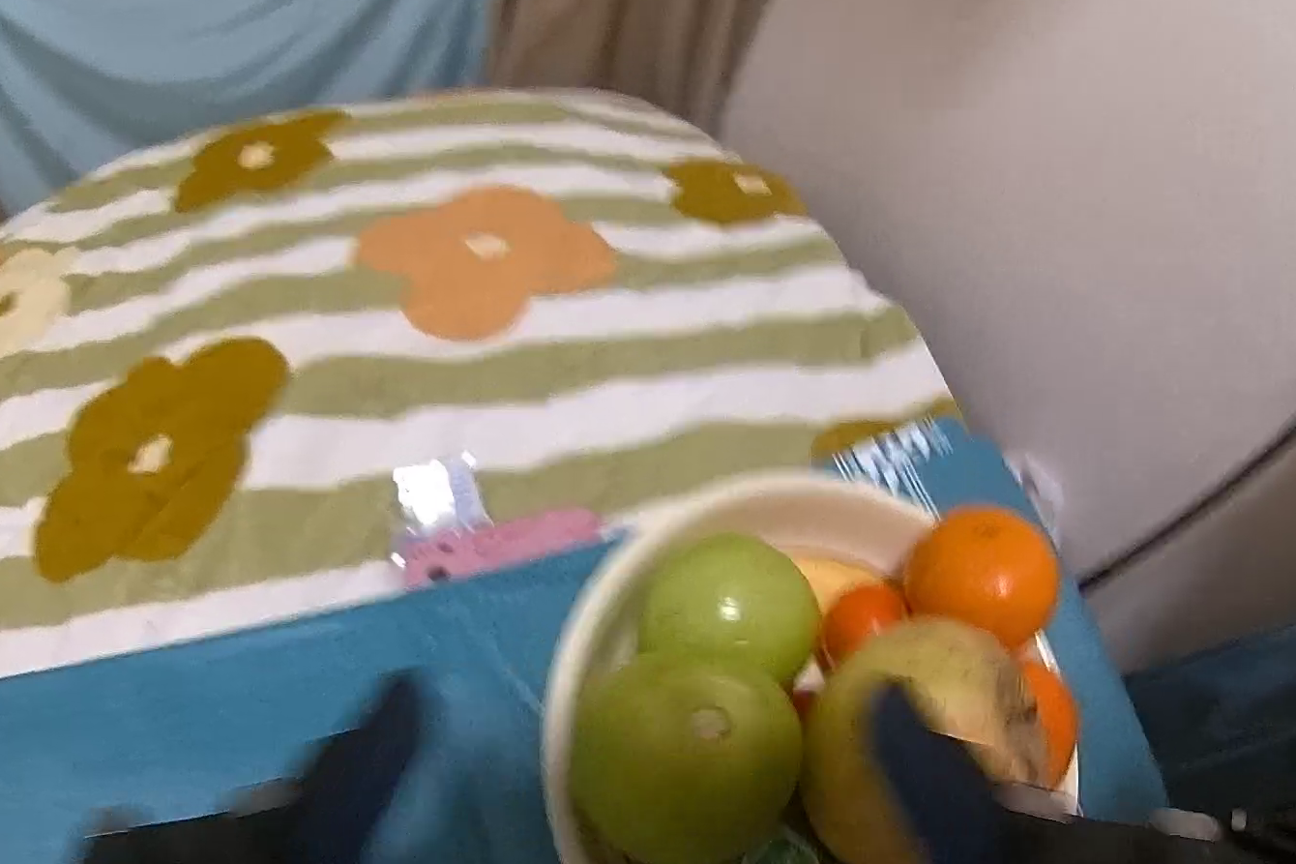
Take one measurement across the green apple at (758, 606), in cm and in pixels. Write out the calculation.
Real span ≈ 5.2 cm
Endpoints: (649, 581), (819, 621)
Apparent span = √((819 − 649)² + (621 − 581)²) = 175 px
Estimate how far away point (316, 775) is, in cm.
7.1
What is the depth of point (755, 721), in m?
0.12
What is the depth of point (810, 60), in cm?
81.5
